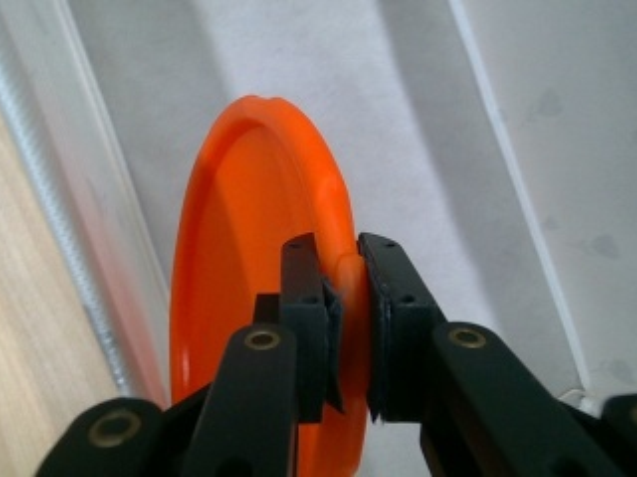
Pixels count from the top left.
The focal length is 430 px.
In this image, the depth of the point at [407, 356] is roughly 8.0 centimetres.
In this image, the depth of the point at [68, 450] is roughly 5.3 centimetres.
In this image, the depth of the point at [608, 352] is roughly 32.3 centimetres.
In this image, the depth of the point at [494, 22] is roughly 30.8 centimetres.
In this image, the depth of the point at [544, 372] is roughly 33.7 centimetres.
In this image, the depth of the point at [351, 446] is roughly 9.1 centimetres.
